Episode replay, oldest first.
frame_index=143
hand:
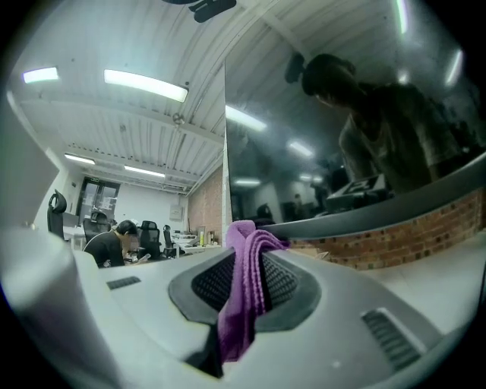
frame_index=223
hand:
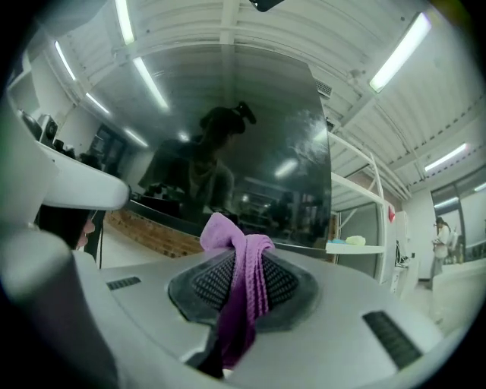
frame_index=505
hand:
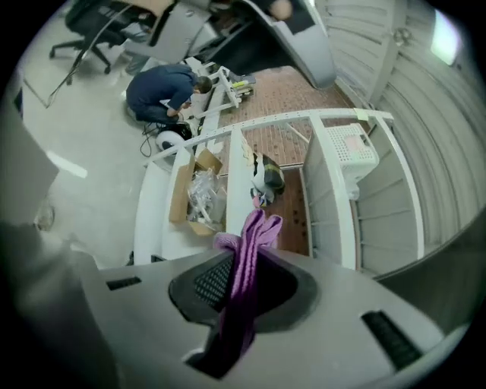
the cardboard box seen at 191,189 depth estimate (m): 0.5
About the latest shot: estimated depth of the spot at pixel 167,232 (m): 0.6
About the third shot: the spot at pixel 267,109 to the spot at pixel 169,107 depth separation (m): 0.7
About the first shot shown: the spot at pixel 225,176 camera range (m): 0.9
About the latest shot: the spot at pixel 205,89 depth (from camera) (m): 0.8
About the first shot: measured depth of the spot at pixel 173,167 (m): 3.3
